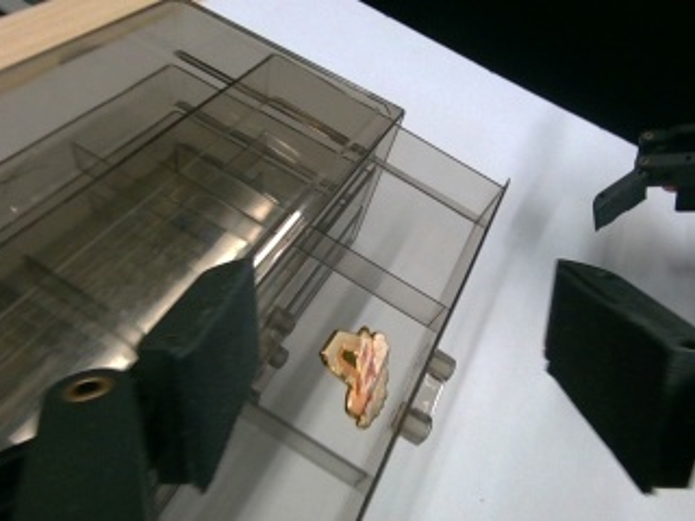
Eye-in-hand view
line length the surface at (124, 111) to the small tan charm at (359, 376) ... 18cm
